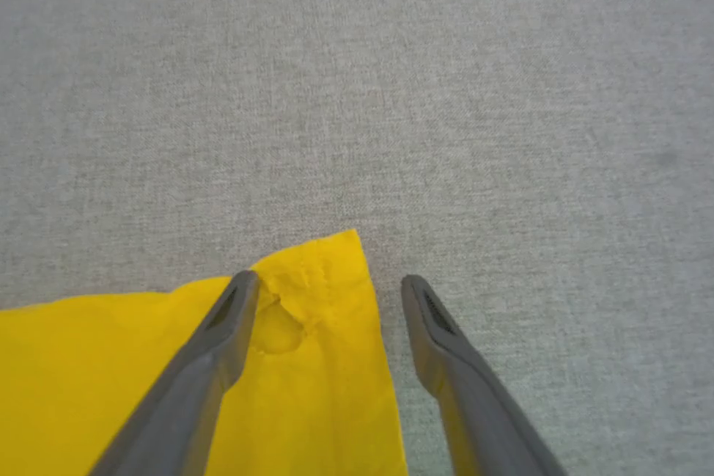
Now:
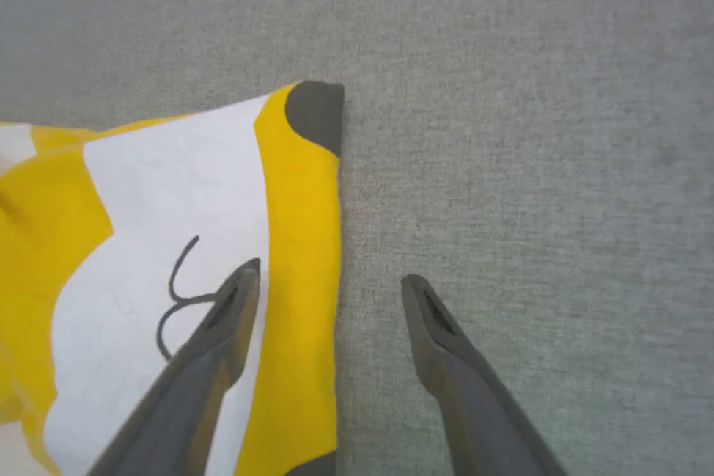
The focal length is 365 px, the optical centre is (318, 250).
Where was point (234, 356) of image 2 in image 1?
on the gripper
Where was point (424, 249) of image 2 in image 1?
moved
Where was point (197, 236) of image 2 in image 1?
out of view
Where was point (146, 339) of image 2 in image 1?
out of view
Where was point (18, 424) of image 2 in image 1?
out of view
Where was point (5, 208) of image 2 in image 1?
out of view
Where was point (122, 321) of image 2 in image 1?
out of view
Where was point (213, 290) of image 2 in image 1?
out of view
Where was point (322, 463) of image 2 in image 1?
out of view
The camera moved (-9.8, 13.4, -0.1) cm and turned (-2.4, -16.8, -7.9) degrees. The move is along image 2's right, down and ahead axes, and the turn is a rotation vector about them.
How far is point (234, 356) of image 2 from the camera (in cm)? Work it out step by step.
In image 1: it moves with the camera, so can't triangulate
Depth: about 8.5 cm
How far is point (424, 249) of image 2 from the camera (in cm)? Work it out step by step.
In image 1: it moved, so can't triangulate
Depth: about 11.4 cm
